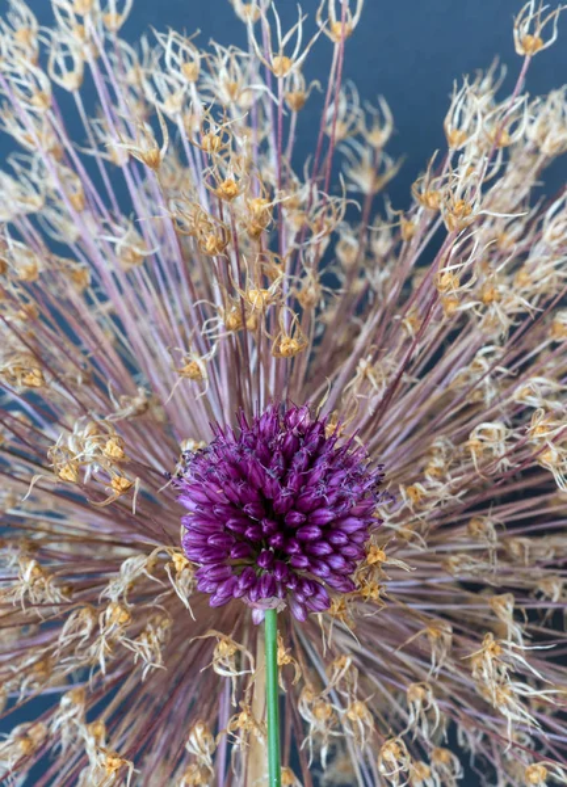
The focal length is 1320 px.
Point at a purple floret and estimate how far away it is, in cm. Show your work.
Position in the image: (278, 510)
Opposite edges: (221, 605), (323, 419)
Size in the image = √((323 − 221)² + (605 − 419)²) = 212 px
Actual size ≈ 3.1 cm
Distance from the camera = focal length × actual size / size in the image = 1320 × 3.1 / 212 = 19.3 cm
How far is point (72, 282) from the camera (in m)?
0.253
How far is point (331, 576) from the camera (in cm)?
19.3
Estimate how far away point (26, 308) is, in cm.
23.4
